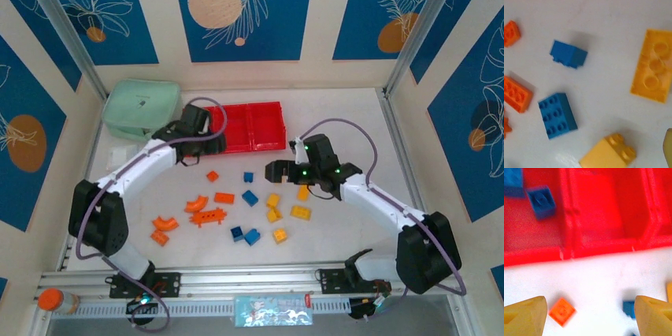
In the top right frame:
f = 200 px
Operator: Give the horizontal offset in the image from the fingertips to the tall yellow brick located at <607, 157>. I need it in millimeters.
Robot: 38 mm to the right
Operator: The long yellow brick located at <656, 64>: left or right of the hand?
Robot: right
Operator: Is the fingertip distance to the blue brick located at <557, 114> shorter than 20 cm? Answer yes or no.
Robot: yes
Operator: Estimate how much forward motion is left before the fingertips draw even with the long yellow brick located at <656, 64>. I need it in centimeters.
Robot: about 9.1 cm
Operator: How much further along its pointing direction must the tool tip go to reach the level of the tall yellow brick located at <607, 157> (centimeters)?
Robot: about 5.3 cm
